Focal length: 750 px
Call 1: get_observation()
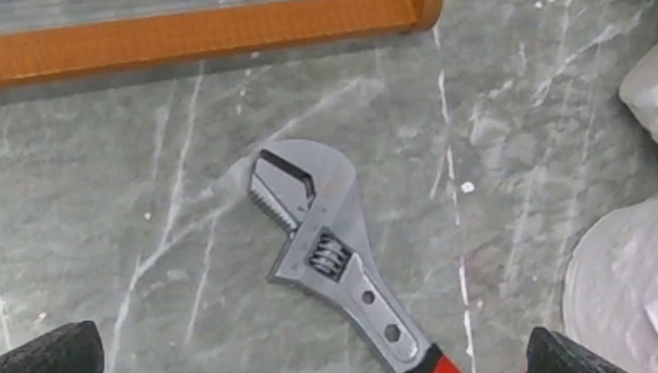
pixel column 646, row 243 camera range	35.3cm.
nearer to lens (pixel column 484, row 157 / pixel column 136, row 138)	Pixel column 136, row 138.
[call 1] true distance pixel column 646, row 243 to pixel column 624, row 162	9.4cm.
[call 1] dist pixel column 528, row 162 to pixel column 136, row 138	20.8cm.
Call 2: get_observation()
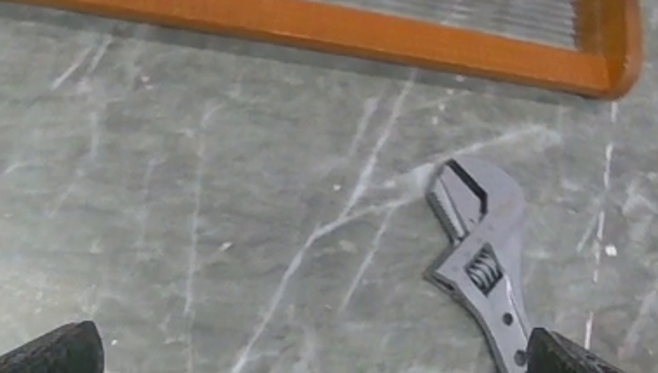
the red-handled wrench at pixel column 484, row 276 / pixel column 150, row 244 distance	16.1cm.
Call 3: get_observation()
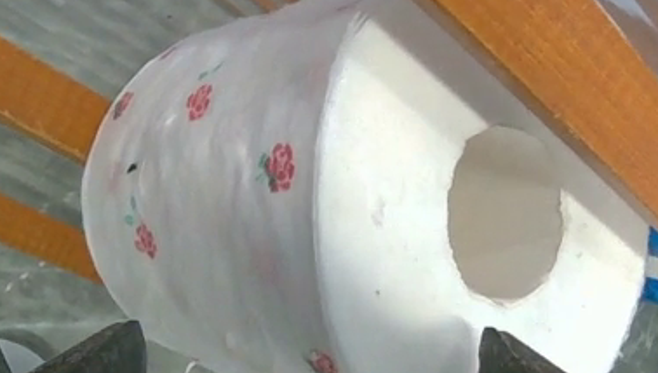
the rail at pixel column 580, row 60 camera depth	13.6cm.
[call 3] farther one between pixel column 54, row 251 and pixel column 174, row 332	Pixel column 54, row 251.
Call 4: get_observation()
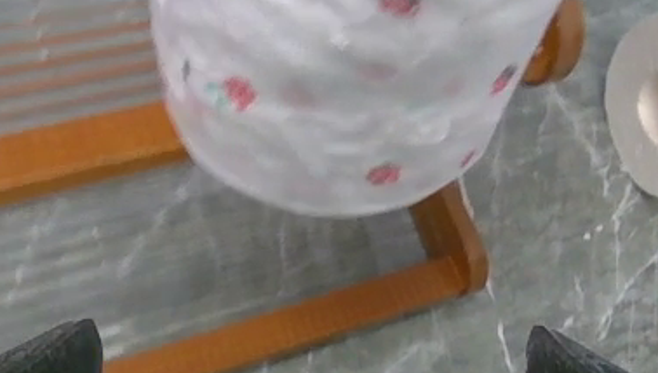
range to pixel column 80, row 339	14.0cm.
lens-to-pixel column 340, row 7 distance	15.6cm.
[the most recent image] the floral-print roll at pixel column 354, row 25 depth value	15.9cm.
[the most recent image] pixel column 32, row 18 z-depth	42.1cm.
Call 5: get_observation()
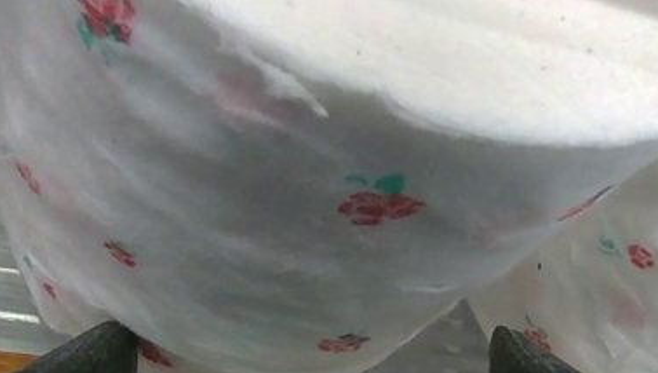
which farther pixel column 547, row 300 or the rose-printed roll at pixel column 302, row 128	Pixel column 547, row 300.
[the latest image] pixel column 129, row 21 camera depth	7.5cm.
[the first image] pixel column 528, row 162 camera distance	41.3cm.
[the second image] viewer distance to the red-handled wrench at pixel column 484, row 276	36.8cm.
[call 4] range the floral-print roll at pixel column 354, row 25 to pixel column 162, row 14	6.2cm.
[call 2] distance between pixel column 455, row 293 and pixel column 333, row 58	13.2cm.
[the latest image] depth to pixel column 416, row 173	8.0cm.
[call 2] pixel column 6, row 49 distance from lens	32.9cm.
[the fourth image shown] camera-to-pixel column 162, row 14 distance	19.8cm.
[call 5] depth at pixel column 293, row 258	9.8cm.
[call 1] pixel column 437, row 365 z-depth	35.1cm.
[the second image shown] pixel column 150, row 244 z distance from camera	33.0cm.
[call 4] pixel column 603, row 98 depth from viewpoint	48.2cm.
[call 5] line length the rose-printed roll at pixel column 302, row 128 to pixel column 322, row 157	0.5cm.
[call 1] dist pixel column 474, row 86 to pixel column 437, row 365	15.3cm.
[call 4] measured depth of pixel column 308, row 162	19.9cm.
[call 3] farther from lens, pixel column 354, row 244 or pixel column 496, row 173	Pixel column 496, row 173.
